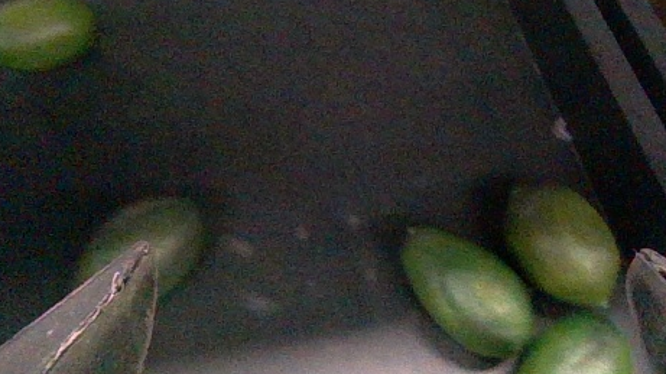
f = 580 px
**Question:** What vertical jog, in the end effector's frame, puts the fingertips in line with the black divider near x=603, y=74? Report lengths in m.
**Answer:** down 0.10

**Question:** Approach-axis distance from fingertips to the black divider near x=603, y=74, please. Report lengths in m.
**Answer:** 0.30

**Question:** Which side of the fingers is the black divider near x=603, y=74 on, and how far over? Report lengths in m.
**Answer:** right 0.18

